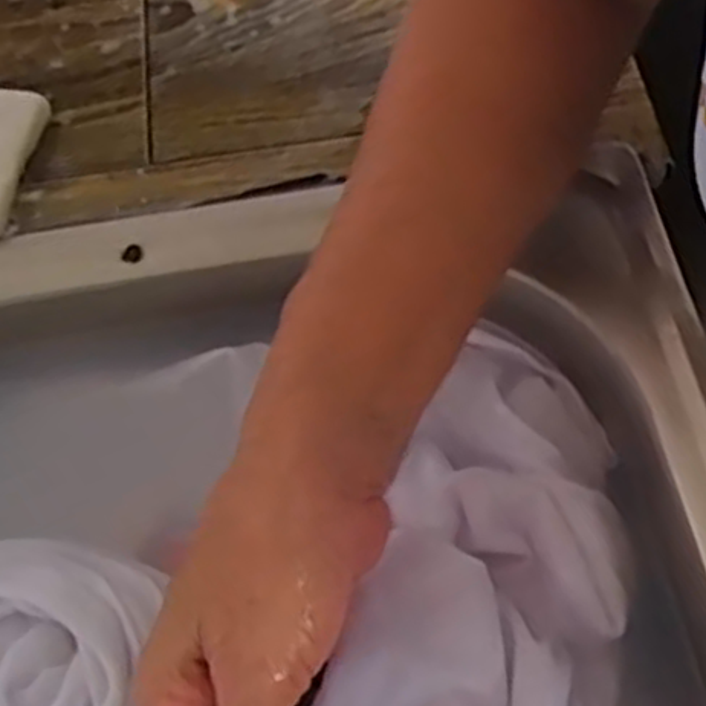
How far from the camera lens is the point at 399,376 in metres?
0.310

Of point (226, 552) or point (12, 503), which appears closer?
point (226, 552)

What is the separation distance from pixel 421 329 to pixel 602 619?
0.399 feet

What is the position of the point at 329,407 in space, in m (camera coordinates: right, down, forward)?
(-0.007, 0.016, 0.290)

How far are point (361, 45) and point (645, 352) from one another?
0.207 metres

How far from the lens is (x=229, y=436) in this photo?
16.05 inches

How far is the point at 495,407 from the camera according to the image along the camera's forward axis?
1.292 feet

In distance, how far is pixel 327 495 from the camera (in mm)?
282

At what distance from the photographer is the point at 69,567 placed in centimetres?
36.9

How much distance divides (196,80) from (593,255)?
0.203 metres

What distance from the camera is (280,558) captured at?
270 millimetres

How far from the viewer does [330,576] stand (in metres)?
0.277

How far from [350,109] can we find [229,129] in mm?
54

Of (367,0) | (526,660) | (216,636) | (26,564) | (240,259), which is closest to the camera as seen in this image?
(216,636)

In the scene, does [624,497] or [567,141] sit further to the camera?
[624,497]

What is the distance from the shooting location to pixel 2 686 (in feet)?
1.117

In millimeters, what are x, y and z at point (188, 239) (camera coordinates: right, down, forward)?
(-66, -46, 415)

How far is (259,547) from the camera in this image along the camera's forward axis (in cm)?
27.0

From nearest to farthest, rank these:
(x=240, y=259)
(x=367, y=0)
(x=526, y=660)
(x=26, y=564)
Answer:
(x=526, y=660) → (x=26, y=564) → (x=240, y=259) → (x=367, y=0)

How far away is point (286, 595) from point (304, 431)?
0.148ft

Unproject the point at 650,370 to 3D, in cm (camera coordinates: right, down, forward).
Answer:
(10.9, 0.7, 36.6)

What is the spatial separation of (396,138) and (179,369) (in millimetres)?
148

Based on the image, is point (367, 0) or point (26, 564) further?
point (367, 0)
